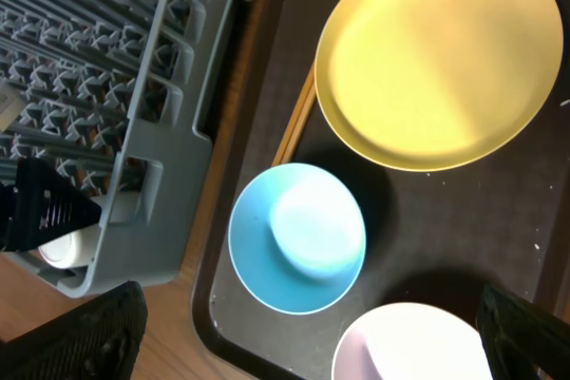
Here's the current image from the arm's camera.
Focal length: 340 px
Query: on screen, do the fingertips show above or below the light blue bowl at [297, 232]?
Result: below
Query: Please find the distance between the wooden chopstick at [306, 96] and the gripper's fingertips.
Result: 0.259 metres
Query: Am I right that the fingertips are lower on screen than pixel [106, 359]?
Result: no
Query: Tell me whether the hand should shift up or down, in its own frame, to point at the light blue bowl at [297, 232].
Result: down
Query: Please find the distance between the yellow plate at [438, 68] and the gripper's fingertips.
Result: 0.254 metres
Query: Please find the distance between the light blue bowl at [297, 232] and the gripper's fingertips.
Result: 0.224 metres
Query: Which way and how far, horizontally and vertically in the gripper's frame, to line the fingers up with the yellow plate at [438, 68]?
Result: 0.107 metres to the right, 0.045 metres up
